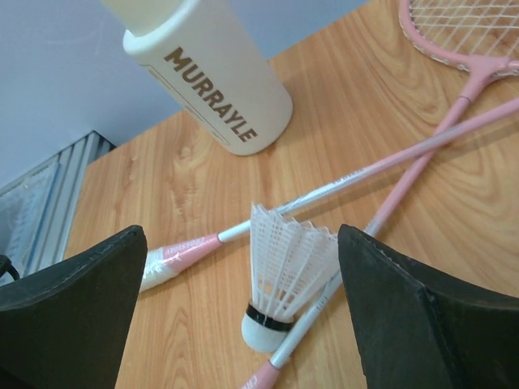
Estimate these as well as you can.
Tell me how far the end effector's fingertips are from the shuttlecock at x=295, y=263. 4.2 centimetres.
